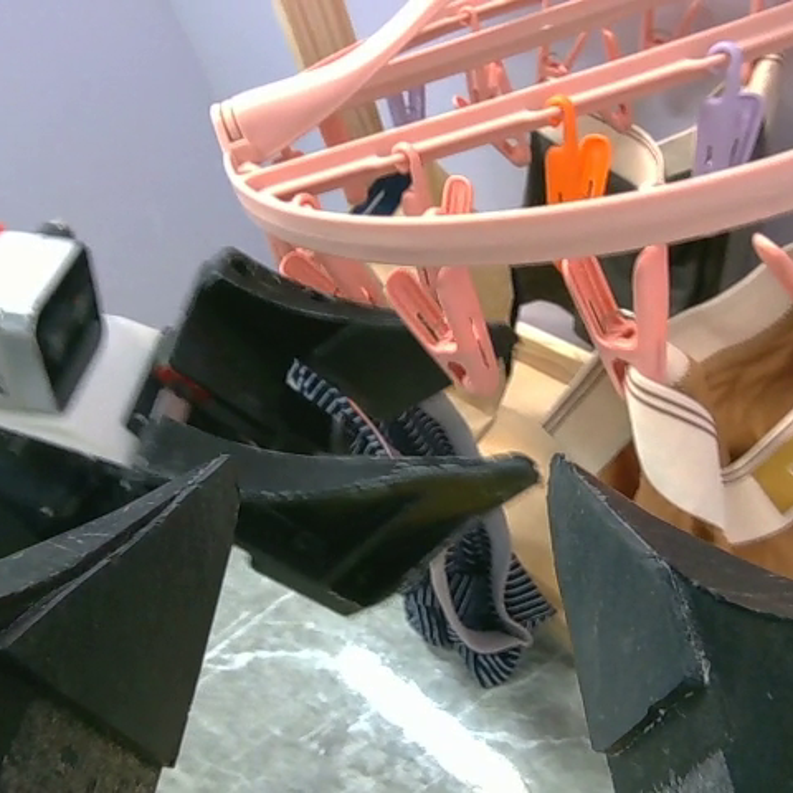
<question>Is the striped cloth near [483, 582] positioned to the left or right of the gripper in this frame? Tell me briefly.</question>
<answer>My answer: right.</answer>
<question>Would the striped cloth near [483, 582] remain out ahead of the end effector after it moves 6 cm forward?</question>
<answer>yes</answer>
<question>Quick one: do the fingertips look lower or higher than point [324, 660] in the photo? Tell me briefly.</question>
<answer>In the photo, the fingertips appear higher than point [324, 660].</answer>
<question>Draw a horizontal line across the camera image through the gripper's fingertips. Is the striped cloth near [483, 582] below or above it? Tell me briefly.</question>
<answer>In the camera image, the striped cloth near [483, 582] is below the gripper's fingertips.</answer>
